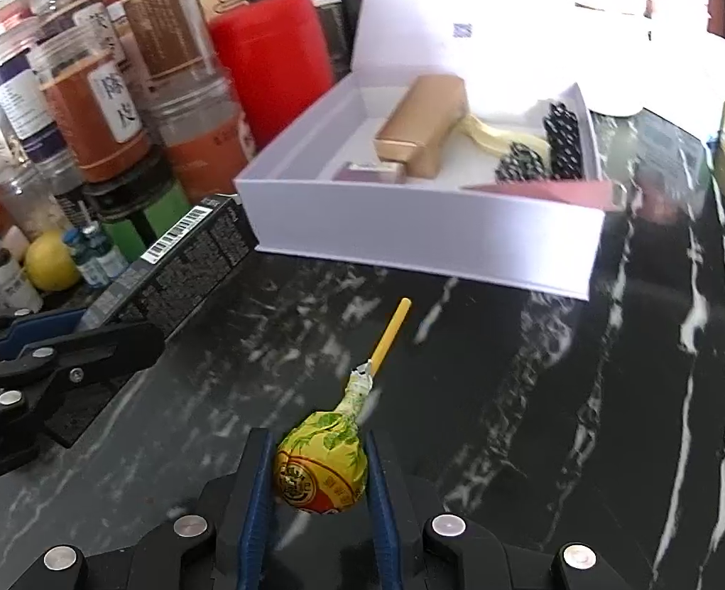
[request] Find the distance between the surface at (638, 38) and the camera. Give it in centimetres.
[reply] About 32.2cm
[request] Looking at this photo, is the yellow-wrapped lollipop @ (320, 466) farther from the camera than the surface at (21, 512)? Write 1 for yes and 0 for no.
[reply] 0
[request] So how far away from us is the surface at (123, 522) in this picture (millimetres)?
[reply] About 172mm
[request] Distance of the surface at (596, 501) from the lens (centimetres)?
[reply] About 15.1cm
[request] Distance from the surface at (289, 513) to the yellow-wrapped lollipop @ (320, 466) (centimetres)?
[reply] About 9.0cm
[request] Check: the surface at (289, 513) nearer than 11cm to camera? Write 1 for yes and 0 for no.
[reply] 0
